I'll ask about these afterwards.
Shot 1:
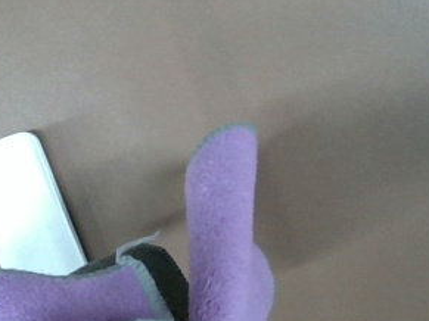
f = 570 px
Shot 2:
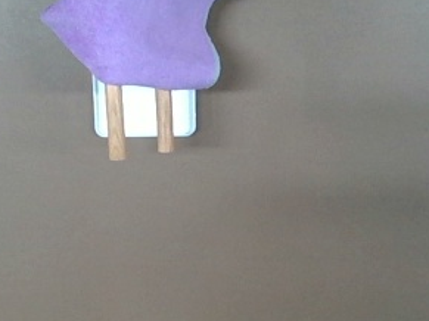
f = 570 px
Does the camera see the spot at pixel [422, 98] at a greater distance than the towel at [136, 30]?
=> Yes.
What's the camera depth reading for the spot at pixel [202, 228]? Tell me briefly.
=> Around 62.5 cm.
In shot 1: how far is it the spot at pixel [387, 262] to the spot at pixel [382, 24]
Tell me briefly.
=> About 16.7 cm apart.
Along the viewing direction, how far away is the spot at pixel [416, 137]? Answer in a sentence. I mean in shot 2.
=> The camera is 60.8 cm from the spot at pixel [416, 137].
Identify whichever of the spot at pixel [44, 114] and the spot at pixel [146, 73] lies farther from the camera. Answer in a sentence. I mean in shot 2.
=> The spot at pixel [44, 114] is the more distant one.
